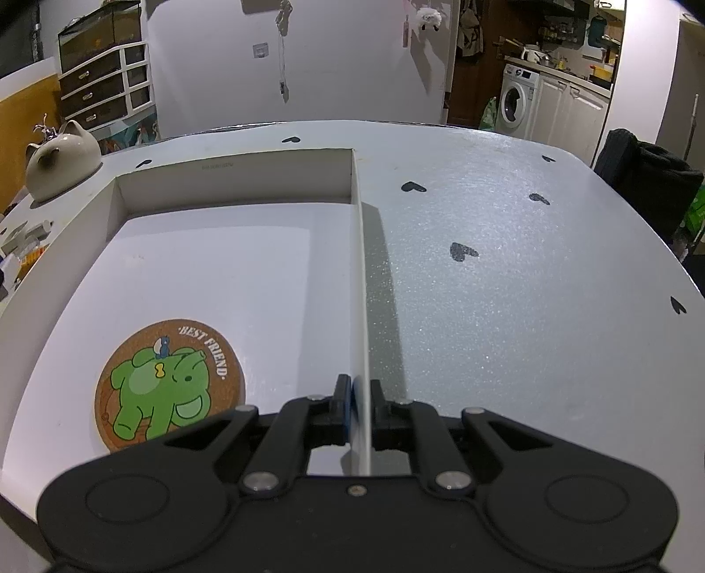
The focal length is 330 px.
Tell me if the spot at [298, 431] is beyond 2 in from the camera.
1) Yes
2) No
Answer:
1
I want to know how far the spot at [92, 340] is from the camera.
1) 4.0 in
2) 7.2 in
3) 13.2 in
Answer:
2
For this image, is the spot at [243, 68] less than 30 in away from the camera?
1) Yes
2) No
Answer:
2
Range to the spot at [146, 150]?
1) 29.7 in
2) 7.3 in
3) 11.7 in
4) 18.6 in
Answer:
4
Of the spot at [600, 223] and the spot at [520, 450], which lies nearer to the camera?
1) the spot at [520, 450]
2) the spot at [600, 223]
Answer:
1
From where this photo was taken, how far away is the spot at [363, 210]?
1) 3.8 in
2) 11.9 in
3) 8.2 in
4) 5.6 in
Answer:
2
